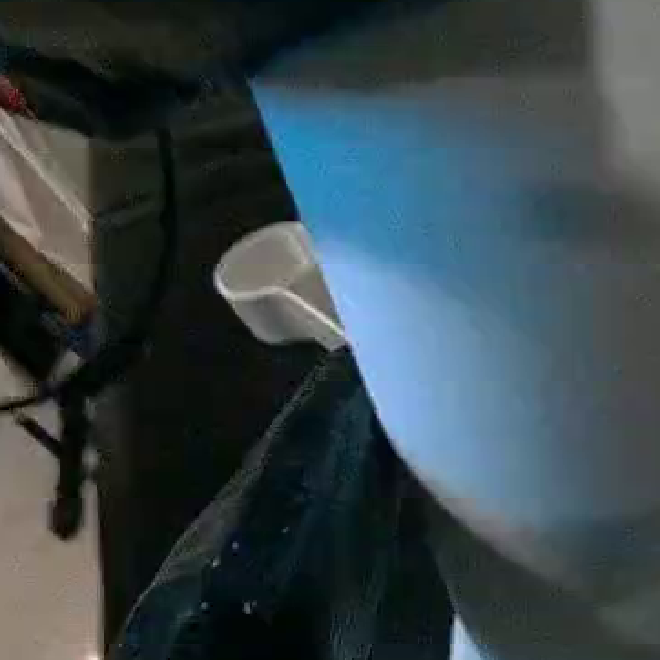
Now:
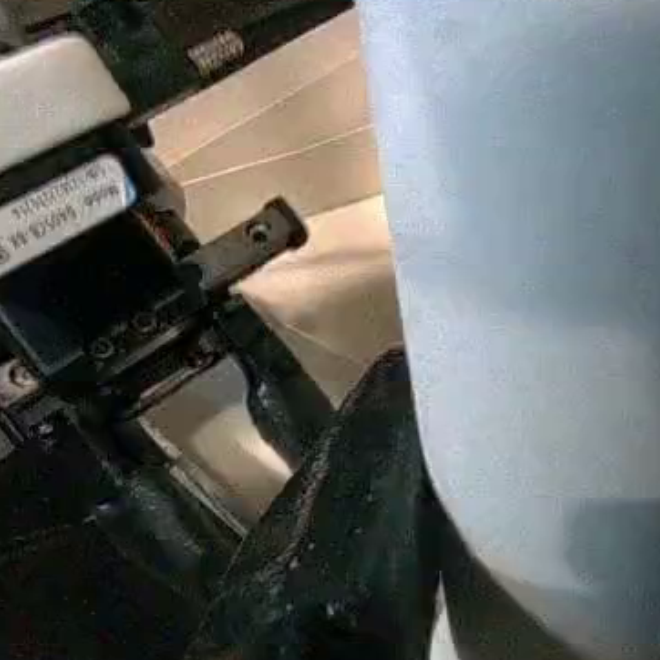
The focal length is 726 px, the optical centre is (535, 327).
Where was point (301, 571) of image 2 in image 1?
on the gripper
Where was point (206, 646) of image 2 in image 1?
on the gripper
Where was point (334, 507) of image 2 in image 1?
on the gripper
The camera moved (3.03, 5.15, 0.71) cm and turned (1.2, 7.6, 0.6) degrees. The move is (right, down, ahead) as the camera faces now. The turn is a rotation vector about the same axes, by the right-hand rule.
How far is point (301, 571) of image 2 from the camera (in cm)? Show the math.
In image 1: it moves with the camera, so can't triangulate
Depth ~ 5.9 cm
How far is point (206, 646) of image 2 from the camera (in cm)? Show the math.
In image 1: it moves with the camera, so can't triangulate
Depth ~ 5.6 cm
